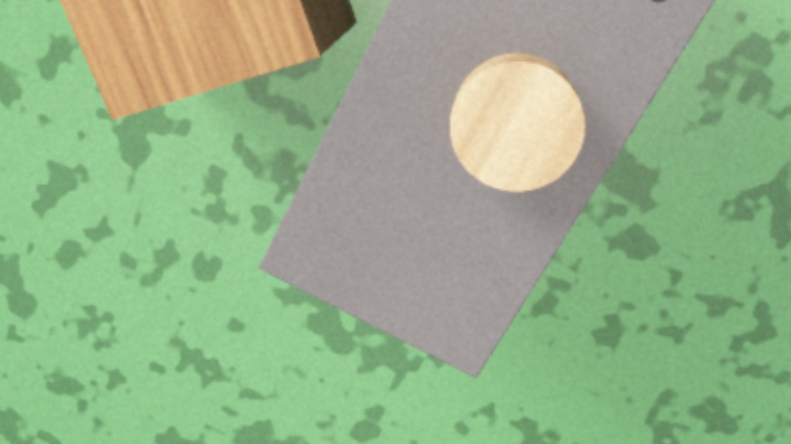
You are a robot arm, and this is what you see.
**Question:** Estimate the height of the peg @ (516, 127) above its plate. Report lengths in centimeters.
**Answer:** Around 0.8 cm

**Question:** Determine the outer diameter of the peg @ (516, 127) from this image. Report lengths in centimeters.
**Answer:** Around 2.4 cm

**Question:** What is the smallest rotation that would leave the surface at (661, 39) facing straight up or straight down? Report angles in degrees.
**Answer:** Around 0°

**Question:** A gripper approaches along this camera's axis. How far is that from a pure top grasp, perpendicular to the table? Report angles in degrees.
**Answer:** Around 22°

